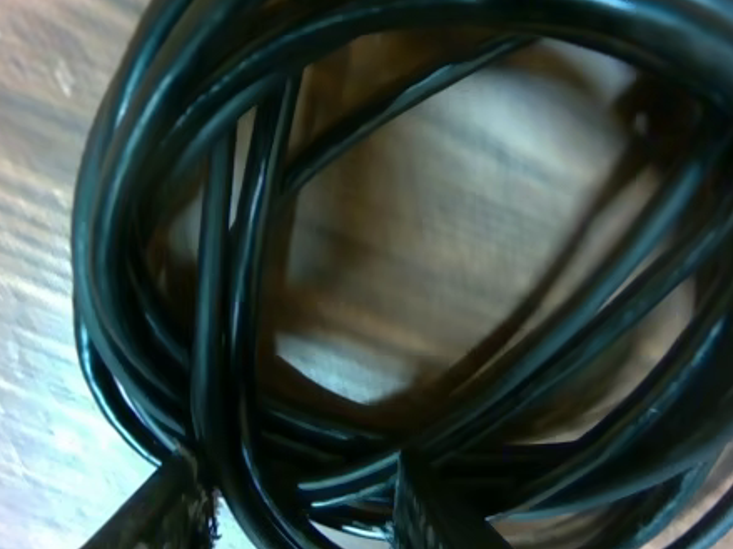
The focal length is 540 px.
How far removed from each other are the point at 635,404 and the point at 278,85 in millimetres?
79

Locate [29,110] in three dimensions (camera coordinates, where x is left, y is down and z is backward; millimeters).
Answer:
(55, -27, -82)

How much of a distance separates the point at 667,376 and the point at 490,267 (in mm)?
34

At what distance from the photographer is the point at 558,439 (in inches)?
4.16

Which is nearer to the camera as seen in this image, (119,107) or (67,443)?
(119,107)

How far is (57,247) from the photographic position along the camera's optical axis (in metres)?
0.090

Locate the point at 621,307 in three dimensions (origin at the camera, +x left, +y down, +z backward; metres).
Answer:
(-0.041, 0.005, -0.093)

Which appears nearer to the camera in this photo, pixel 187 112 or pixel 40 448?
pixel 187 112

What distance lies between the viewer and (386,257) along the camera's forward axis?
0.305 ft

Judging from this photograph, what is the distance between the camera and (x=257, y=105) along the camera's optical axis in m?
0.080

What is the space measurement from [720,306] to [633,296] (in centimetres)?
1.2

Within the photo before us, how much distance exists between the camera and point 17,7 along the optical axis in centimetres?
7.7

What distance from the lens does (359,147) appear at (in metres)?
0.086

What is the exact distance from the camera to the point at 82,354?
95 millimetres

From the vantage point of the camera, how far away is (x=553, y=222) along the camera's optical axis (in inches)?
3.61

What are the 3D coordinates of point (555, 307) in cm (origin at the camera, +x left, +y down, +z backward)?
(-3.2, 0.6, -9.7)

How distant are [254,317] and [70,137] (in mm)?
42

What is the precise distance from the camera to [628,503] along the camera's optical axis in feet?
0.349
